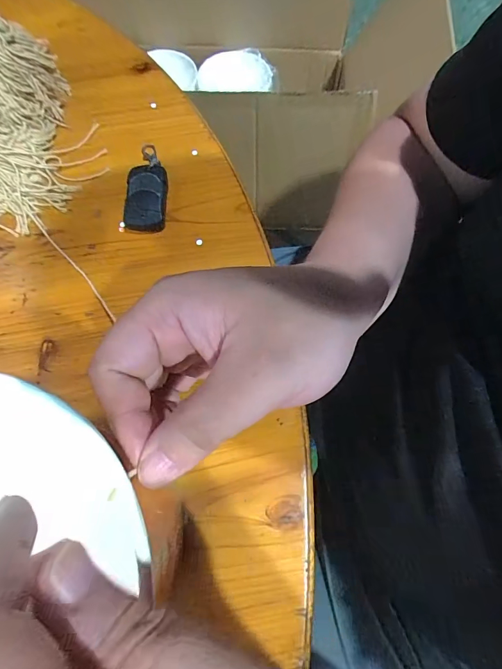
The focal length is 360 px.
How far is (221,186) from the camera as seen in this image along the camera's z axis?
327 millimetres

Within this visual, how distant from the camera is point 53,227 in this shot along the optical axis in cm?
31.6

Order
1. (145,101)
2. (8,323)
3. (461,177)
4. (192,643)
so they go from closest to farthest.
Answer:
(192,643), (461,177), (8,323), (145,101)

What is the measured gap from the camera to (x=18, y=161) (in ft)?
1.048

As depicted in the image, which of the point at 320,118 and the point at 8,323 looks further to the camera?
the point at 320,118

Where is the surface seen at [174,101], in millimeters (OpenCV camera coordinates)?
(-76, -233, 357)

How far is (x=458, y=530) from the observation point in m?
0.242

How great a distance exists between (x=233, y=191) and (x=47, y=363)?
21.2cm

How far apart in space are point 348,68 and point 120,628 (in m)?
1.119

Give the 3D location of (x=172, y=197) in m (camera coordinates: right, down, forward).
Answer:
(-0.070, -0.123, 0.321)

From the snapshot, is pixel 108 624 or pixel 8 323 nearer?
pixel 108 624

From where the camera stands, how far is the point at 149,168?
12.63 inches

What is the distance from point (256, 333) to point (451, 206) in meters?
0.217

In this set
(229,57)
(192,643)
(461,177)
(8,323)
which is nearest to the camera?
(192,643)

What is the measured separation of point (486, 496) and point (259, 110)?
0.504 meters

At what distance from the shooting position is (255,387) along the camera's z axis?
136 millimetres

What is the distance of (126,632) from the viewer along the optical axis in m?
0.083

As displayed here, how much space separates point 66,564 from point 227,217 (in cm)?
27.9

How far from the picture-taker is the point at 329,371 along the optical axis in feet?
0.503

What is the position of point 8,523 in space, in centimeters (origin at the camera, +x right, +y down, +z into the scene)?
(-6.4, 5.0, 9.6)

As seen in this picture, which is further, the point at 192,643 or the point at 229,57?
the point at 229,57

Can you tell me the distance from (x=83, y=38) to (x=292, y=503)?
1.623 ft

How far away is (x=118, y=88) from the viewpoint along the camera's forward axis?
36.7cm
